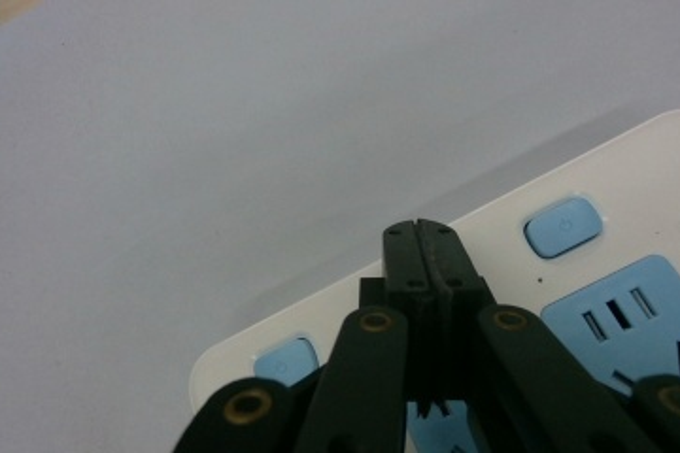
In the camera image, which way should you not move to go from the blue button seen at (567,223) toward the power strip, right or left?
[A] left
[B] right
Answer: A
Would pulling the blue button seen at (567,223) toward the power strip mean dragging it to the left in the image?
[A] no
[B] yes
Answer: A
